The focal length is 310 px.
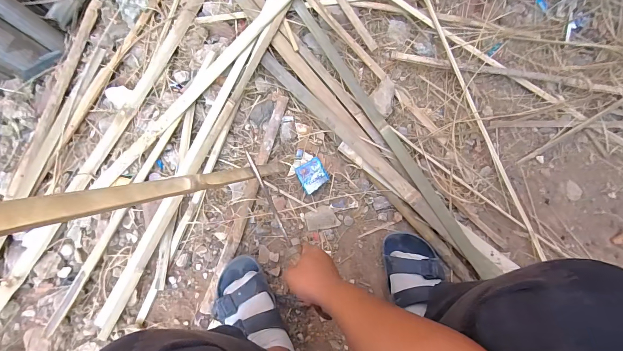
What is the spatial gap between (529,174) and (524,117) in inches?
4.97

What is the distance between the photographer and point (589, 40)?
72.2 centimetres

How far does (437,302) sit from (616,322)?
299 mm

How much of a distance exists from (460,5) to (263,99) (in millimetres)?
521

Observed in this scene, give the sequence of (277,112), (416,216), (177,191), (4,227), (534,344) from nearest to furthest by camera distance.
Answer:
(4,227) < (534,344) < (177,191) < (416,216) < (277,112)

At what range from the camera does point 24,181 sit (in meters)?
0.71

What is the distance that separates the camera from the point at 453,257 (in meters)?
0.64

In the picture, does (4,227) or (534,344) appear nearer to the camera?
(4,227)

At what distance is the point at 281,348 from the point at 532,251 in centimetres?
54.4

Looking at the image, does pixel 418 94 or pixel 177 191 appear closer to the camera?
pixel 177 191

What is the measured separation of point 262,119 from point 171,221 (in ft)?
1.00

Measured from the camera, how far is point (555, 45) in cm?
72.8

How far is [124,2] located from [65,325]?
75.0cm

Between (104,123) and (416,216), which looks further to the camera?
(104,123)

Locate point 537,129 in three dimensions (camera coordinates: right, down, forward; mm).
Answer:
(501, -103, 697)

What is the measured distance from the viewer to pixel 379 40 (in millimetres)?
778

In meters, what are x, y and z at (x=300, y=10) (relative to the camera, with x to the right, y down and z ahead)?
(-0.026, -0.394, 0.749)

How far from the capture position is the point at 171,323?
67.0 centimetres

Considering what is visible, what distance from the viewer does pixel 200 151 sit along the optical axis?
69.6cm

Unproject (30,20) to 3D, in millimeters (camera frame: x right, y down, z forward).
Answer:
(-632, -349, 707)

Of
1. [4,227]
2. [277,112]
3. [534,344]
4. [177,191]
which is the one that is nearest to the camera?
[4,227]

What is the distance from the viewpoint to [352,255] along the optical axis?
68.4 centimetres

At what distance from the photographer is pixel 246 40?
73.4 cm
